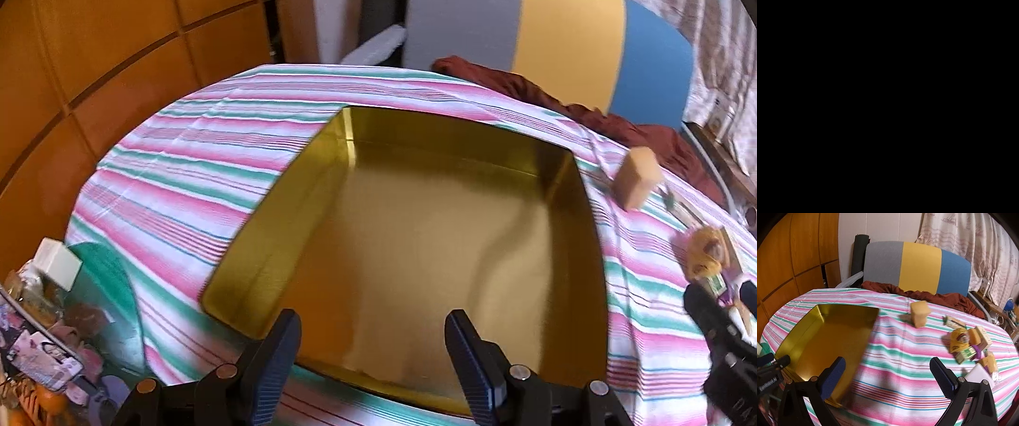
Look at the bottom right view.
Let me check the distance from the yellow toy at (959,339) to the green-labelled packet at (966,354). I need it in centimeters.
I get 5.1 cm.
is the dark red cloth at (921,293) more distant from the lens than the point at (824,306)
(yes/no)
yes
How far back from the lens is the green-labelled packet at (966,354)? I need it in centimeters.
Looks like 21.1 cm.
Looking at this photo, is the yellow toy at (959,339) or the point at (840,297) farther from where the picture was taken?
The point at (840,297) is deeper.
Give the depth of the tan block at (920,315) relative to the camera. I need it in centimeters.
Roughly 28.4 cm from the viewpoint.
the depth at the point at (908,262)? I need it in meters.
That's 0.783 m.
